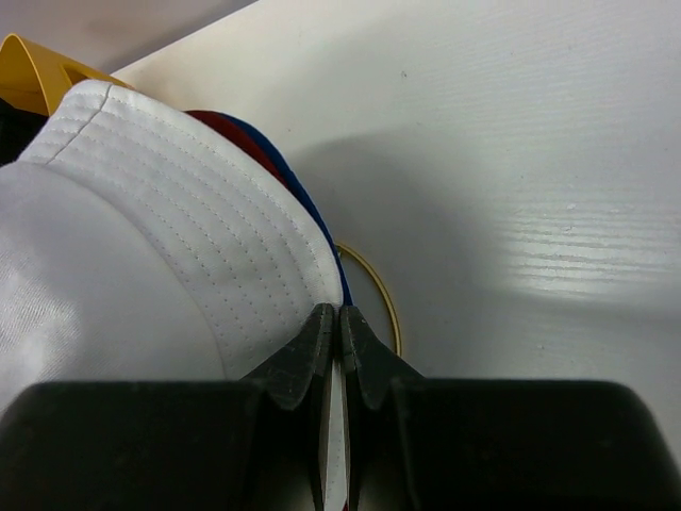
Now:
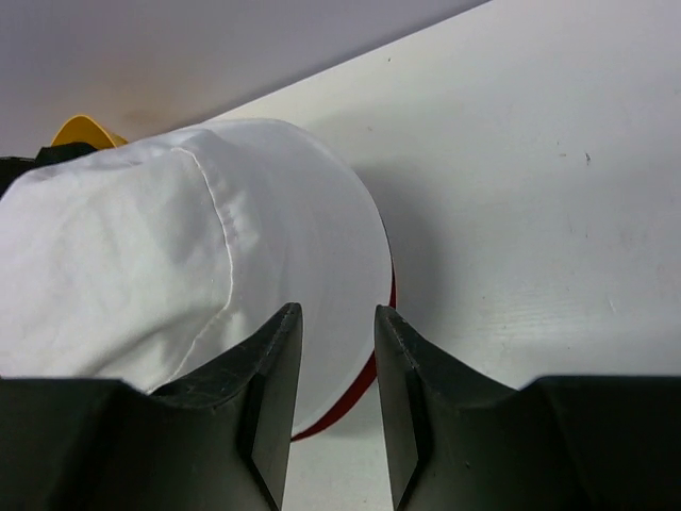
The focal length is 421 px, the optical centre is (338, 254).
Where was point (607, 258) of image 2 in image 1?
out of view
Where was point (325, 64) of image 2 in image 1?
out of view
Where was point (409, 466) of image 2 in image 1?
on the gripper
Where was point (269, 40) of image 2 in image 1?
out of view
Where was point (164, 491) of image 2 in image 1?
on the gripper
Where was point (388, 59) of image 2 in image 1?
out of view
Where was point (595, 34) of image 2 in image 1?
out of view
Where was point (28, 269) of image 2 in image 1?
out of view
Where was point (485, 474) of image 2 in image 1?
on the gripper
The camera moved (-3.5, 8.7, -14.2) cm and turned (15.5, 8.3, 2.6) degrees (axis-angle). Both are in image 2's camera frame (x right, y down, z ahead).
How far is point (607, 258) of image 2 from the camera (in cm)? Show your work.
In image 1: out of view, so can't triangulate
Estimated depth ≈ 29.2 cm
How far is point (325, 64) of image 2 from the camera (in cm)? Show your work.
In image 1: out of view, so can't triangulate
Estimated depth ≈ 46.6 cm
